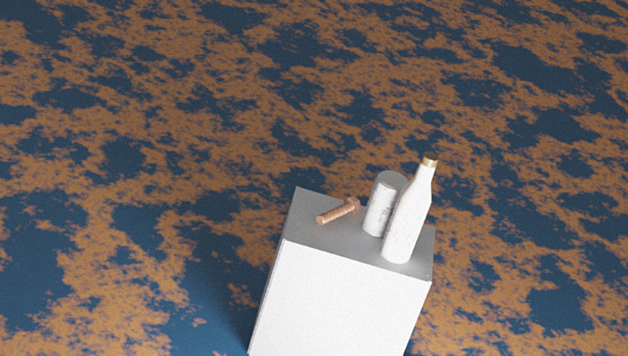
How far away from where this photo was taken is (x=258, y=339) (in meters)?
2.54

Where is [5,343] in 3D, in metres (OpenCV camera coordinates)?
(-0.584, 0.312, 2.411)

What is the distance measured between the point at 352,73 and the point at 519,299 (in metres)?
0.98

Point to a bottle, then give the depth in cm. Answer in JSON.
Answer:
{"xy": [409, 213], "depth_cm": 237.7}

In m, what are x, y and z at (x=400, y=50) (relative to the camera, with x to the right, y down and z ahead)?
(0.263, -0.389, 3.879)

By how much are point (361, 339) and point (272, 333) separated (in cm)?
17.7

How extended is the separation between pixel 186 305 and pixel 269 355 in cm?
21.3

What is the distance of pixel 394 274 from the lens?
2.42 metres

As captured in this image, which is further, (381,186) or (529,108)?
(529,108)

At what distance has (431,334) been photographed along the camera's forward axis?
2.77 m

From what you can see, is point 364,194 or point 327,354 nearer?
point 327,354

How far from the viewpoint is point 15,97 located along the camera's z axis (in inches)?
122.34

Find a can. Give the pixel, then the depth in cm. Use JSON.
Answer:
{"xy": [382, 202], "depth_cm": 244.6}

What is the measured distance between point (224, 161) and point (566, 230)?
0.90m

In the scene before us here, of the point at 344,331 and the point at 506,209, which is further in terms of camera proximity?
the point at 506,209

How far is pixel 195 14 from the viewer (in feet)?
12.19

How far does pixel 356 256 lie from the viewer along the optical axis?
2.42 m

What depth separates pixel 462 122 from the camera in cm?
360.7

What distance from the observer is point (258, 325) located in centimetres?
252.1
